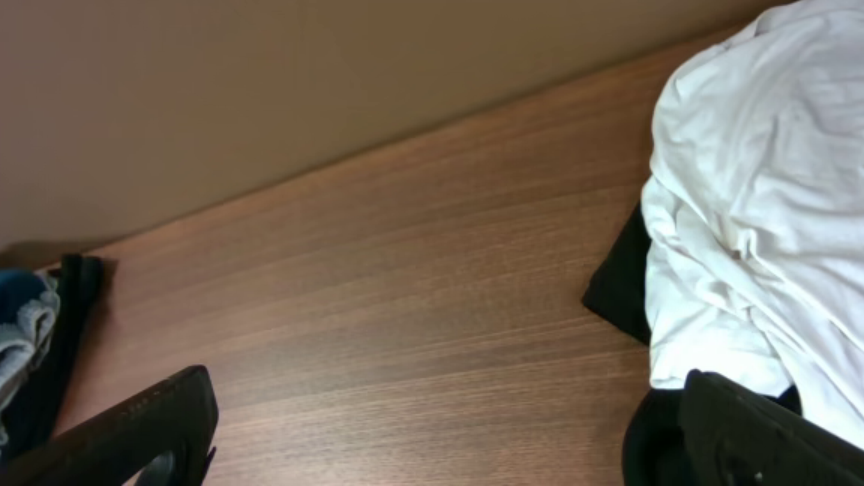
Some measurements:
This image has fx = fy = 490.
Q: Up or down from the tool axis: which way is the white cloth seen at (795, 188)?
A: down
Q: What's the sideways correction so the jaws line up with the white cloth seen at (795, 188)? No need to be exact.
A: right by 21 cm
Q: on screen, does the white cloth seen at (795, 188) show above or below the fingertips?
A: above
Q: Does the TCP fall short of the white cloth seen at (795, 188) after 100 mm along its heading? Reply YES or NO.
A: YES
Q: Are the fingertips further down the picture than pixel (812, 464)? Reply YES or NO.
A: NO
